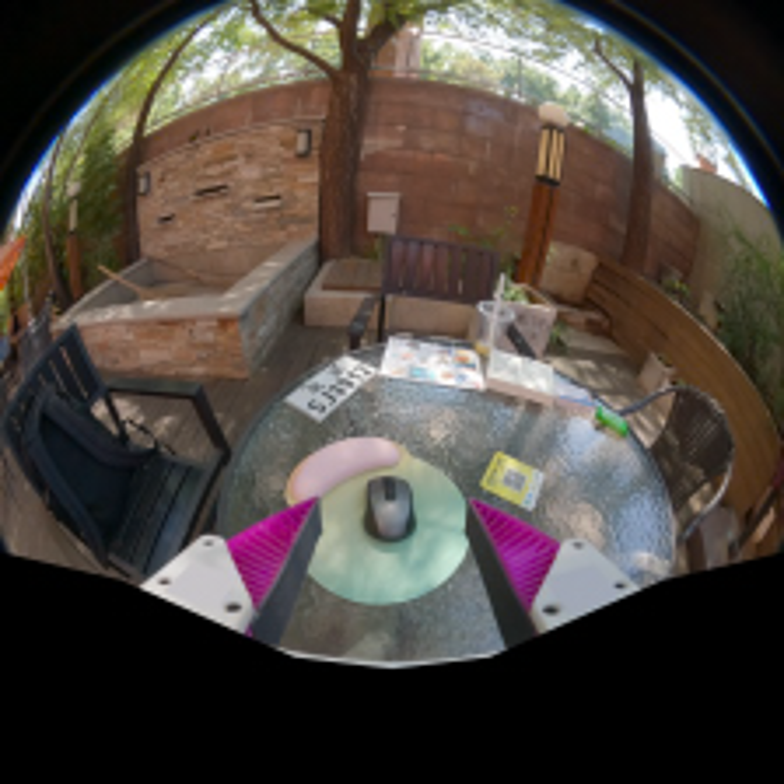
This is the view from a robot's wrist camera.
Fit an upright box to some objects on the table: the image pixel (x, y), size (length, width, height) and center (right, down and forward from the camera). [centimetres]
- pink wrist rest: [327, 467]; [16.6, 5.6, 2.8]; [-6.8, 10.2, 40.5] cm

